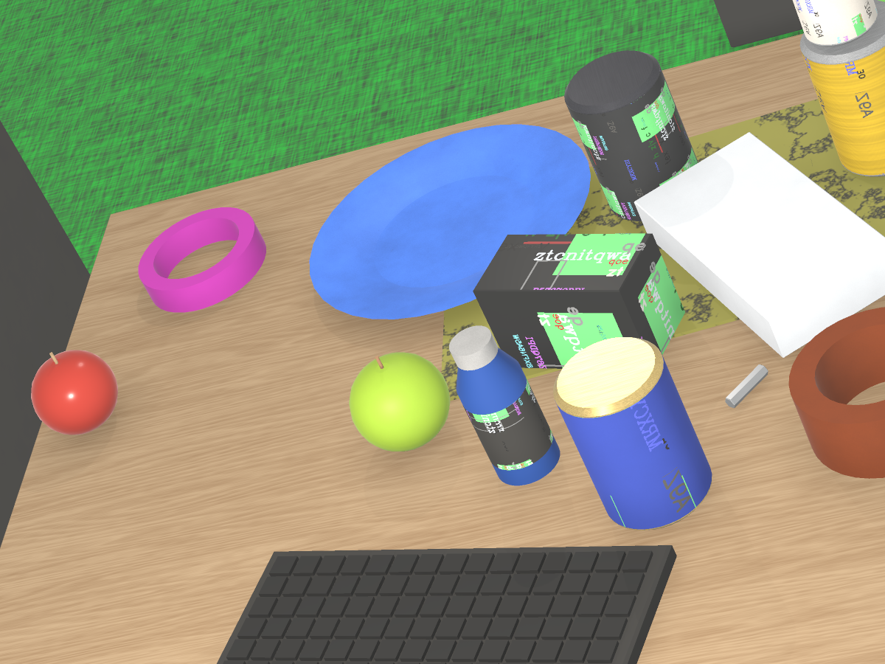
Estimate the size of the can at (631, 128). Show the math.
True size: about 10.6 cm
Endpoints: (601, 56), (656, 187)
Apparent size = sqrt((656 - 601)^2 + (187 - 56)^2) = 142 px
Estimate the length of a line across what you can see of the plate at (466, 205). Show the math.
True size: about 23.3 cm
Endpoints: (329, 304), (564, 135)
Apparent size = sqrt((564 - 329)^2 + (304 - 135)^2) = 289 px
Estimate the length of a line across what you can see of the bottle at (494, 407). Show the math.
True size: about 4.5 cm
Endpoints: (470, 419), (531, 390)
Apparent size = sqrt((531 - 470)^2 + (419 - 390)^2) = 68 px
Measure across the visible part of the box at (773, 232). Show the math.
True size: about 10.9 cm
Endpoints: (715, 297), (816, 184)
Apparent size = sqrt((816 - 715)^2 + (297 - 184)^2) = 152 px
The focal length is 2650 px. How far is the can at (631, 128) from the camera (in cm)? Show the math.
Depth = focal length * true size / apparent size = 2650 * 10.6 / 142 = 197.8 cm
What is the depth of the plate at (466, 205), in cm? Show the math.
Depth = focal length * true size / apparent size = 2650 * 23.3 / 289 = 213.7 cm
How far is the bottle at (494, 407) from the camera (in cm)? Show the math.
Depth = focal length * true size / apparent size = 2650 * 4.5 / 68 = 175.4 cm
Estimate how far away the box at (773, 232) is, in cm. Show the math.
Depth = focal length * true size / apparent size = 2650 * 10.9 / 152 = 190.0 cm
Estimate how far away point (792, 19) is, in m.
3.42
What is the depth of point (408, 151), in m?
2.19
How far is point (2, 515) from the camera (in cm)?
210.5
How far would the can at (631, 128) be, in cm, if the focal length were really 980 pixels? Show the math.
Depth = focal length * true size / apparent size = 980 * 10.6 / 142 = 73.2 cm
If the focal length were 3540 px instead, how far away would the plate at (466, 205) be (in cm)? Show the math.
Depth = focal length * true size / apparent size = 3540 * 23.3 / 289 = 285.4 cm
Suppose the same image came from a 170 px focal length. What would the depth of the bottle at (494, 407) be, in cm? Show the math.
Depth = focal length * true size / apparent size = 170 * 4.5 / 68 = 11.2 cm
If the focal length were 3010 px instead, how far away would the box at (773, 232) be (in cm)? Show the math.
Depth = focal length * true size / apparent size = 3010 * 10.9 / 152 = 215.8 cm
